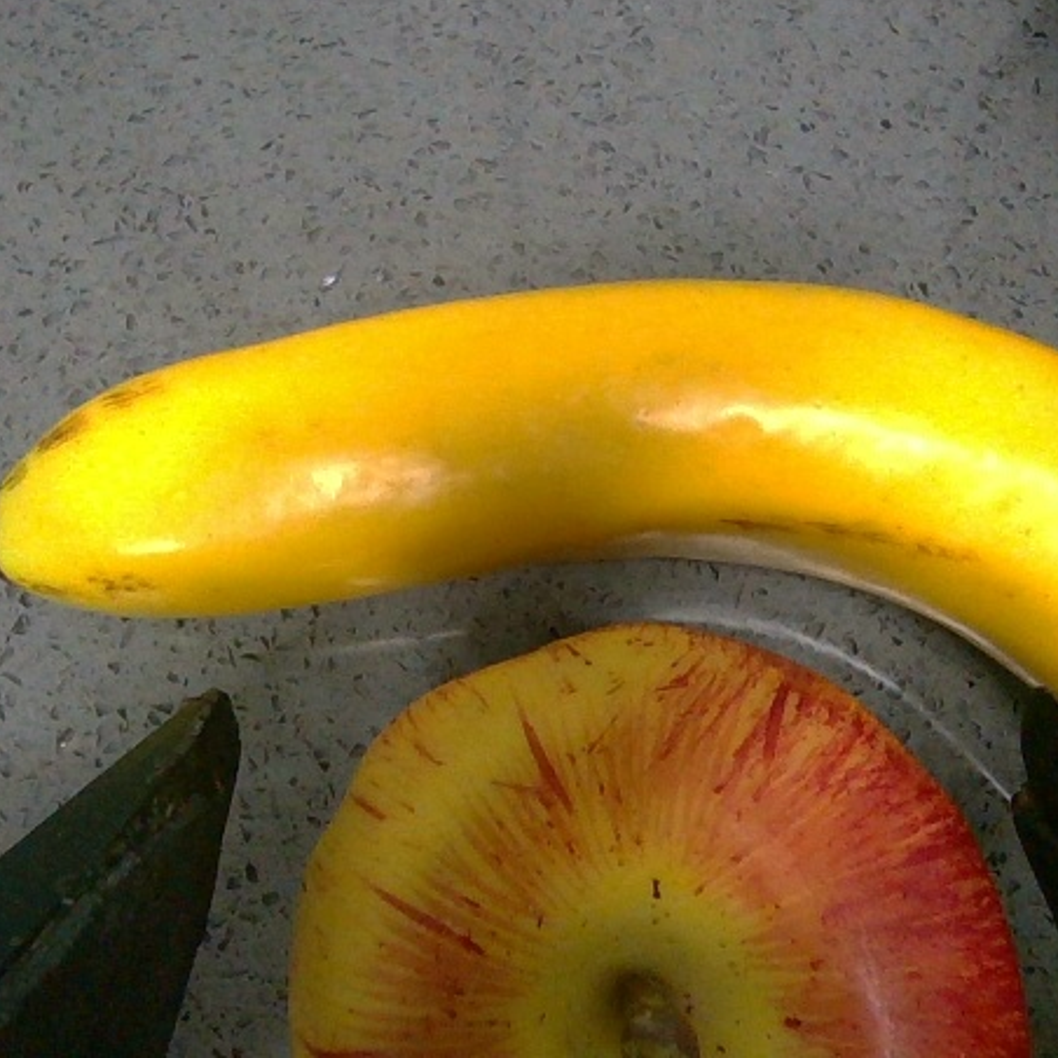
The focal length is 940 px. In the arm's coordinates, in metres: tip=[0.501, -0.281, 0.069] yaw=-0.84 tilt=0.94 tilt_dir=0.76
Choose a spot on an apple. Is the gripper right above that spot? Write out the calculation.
Apple: pixel (658, 874)
Going straight down, the gripper lands at: (609, 706)
Error right in the image ~ 0.001 m
Error up in the image ~ -0.018 m
Image right, in the arm's axes = (cos(yaw), sin(yaw)) = (cos(-0.84), sin(-0.84)) = (0.667, -0.745)
Image up, in the arm's axes = (-sin(yaw), cos(yaw)) = (0.745, 0.667)
Move = error right * image right + error up * image up = 0.001 * (0.667, -0.745) + (-0.018) * (0.745, 0.667) = (-0.013, -0.013) m
Goal = tip + move = (0.501, -0.281) + (-0.013, -0.013) = (0.488, -0.294) m
Length of the move = sqrt((-0.013)**2 + (-0.013)**2) = 0.018 m
Lined up (within 0.02 m)? 0.018 < 0.02, so yes
